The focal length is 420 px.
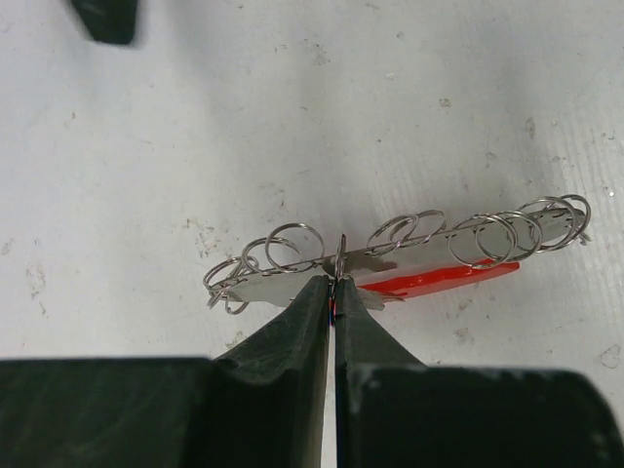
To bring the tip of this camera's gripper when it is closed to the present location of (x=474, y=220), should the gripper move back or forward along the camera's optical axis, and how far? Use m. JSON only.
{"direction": "forward", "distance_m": 0.058}

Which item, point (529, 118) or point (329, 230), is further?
point (329, 230)

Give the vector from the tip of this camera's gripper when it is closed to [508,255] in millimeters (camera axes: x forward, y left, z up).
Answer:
(17, -73, 10)

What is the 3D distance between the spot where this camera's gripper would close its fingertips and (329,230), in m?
0.094

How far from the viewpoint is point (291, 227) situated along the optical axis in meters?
0.248

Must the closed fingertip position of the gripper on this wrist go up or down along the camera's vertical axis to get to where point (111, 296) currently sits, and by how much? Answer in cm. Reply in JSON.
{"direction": "down", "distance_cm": 2.4}

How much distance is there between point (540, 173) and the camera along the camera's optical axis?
0.664 feet

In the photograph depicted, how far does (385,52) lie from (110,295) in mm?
234

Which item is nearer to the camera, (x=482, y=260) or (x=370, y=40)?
(x=482, y=260)

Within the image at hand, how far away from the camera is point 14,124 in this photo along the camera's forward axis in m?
0.309

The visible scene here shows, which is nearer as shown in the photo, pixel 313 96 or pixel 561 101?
pixel 561 101

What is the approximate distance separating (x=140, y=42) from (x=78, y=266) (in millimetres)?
154

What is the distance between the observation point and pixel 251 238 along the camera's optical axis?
257 mm

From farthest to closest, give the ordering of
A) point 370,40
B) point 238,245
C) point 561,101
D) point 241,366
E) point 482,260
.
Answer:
point 238,245 → point 370,40 → point 561,101 → point 482,260 → point 241,366

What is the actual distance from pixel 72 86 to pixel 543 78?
0.286 m

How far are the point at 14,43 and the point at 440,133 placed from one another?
292 millimetres

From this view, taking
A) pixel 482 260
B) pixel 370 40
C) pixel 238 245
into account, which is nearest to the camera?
pixel 482 260

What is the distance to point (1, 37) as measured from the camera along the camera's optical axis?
12.06 inches

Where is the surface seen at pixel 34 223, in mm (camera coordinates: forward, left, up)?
(310, 193, 7)

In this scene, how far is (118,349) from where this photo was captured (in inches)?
11.64

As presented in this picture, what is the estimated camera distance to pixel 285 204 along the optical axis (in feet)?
0.815

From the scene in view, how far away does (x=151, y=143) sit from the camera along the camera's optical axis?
0.274m

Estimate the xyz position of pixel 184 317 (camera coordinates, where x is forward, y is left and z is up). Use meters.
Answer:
(0.277, 0.081, -0.053)

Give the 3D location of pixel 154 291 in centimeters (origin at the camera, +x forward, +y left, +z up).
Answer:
(28.2, 10.1, -3.7)

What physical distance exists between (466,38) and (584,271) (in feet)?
0.434

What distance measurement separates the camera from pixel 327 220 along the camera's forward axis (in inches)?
9.48

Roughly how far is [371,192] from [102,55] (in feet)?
0.643
